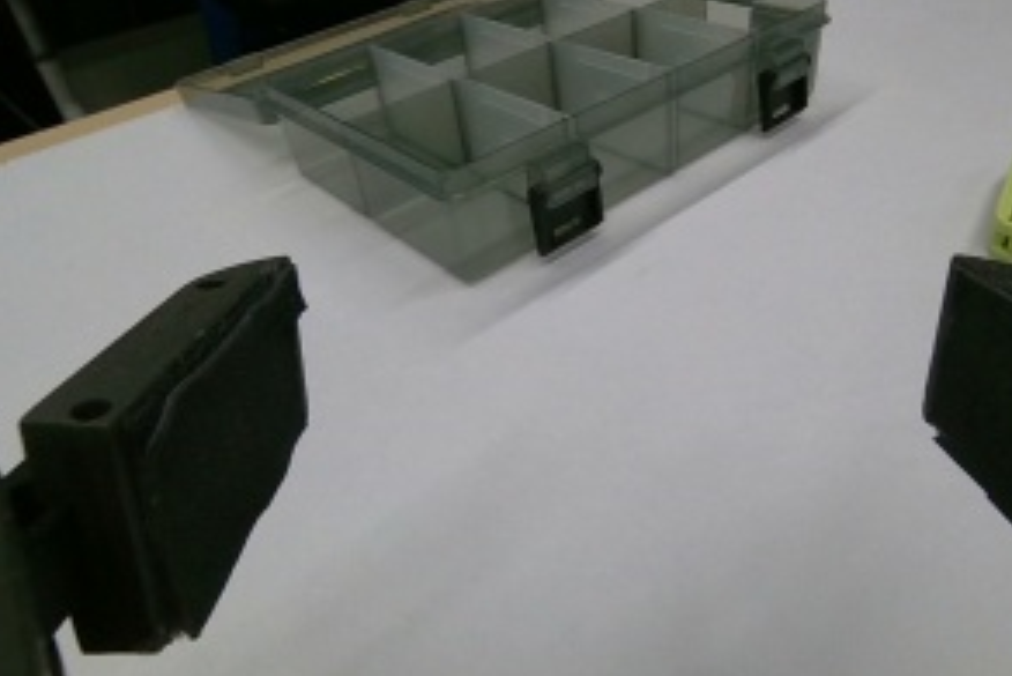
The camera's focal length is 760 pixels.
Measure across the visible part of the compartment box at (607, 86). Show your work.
Real span: about 21.5 cm
Edges: (318, 183), (824, 14)
Span in the image = sqrt((824 - 318)^2 + (183 - 14)^2) = 533 px
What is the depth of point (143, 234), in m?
0.285
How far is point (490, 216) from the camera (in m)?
0.232
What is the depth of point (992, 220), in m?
0.244
